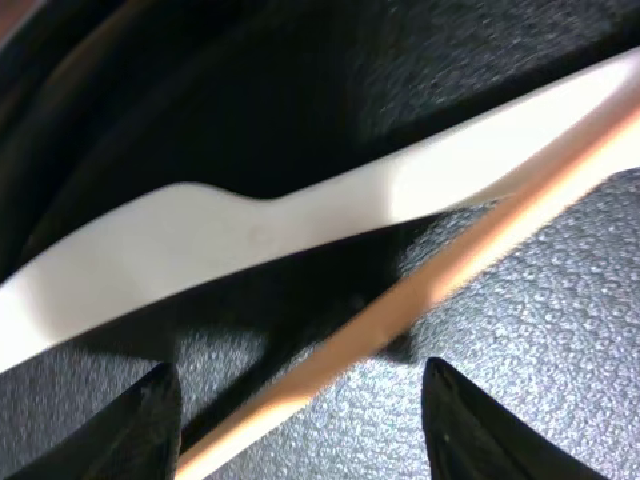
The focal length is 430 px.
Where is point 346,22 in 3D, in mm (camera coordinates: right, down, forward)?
(5, -42, 83)

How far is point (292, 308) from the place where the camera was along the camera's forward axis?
10.1 cm

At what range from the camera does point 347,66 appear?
85mm

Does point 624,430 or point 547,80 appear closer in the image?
point 547,80

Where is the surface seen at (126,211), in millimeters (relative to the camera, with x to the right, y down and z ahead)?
(-40, -6, 87)

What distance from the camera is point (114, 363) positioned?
105 millimetres

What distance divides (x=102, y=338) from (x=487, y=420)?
0.09 metres

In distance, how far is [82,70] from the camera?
78 millimetres

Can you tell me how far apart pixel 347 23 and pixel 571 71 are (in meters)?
0.04

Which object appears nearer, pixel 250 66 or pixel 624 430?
pixel 250 66

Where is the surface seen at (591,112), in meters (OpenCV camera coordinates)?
(0.050, -0.023, 0.081)

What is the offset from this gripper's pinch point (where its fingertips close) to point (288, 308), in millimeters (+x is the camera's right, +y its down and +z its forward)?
(-3, -18, 7)

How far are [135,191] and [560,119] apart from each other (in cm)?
8.6

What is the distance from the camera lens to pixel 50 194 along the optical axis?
90mm

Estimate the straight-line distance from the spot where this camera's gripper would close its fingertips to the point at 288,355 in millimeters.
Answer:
12

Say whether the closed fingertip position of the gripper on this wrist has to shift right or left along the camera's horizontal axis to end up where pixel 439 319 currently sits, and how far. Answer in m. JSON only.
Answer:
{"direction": "right", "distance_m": 0.033}

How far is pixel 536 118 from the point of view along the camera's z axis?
3.20 inches

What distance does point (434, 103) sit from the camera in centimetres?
8.8

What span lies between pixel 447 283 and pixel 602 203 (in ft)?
0.12

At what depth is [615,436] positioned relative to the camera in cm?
11.4

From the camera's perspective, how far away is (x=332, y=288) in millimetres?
100

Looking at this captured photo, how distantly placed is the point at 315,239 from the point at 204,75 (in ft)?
0.13

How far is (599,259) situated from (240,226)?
0.261 ft

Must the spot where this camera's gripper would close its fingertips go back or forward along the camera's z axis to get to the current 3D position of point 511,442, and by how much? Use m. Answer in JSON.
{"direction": "back", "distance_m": 0.029}
